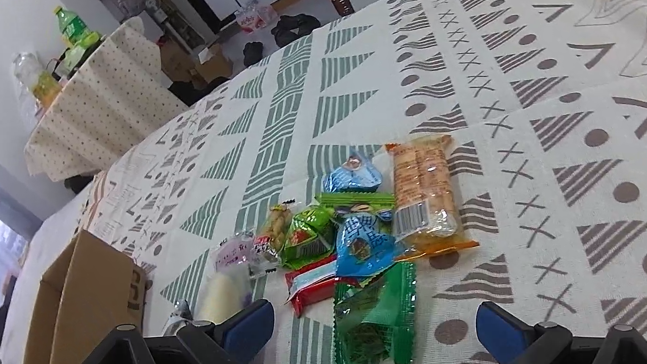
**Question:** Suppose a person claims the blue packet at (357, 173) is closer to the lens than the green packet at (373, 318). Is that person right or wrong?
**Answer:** Wrong.

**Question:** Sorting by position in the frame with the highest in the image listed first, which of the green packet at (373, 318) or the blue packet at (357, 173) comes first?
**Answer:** The blue packet.

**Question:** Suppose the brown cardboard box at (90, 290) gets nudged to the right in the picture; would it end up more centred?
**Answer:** Yes.

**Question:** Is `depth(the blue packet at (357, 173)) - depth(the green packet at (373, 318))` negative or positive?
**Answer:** Positive.

